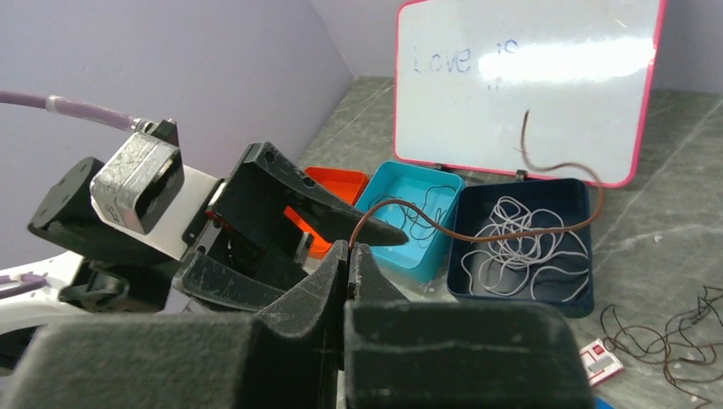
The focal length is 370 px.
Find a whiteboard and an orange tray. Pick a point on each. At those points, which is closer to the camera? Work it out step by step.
Whiteboard: pixel (500, 57), depth ~ 57.9 cm
Orange tray: pixel (344, 182), depth ~ 82.8 cm
Compare the depths: 57.9 < 82.8
Answer: whiteboard
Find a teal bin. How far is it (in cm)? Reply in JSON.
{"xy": [425, 187], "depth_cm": 71.2}
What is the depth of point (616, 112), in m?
0.491
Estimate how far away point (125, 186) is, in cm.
17.8
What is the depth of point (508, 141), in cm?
59.4
